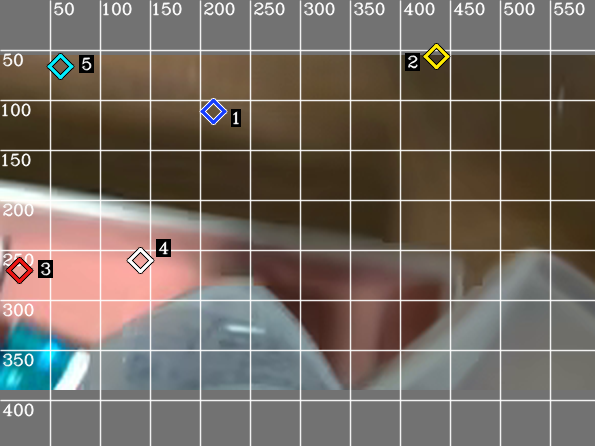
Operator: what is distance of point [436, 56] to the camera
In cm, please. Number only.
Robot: 28.0
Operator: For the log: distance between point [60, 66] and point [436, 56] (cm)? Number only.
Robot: 15.3
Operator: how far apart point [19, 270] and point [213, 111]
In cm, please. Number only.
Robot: 9.8
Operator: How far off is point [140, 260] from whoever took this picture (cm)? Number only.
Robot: 24.4
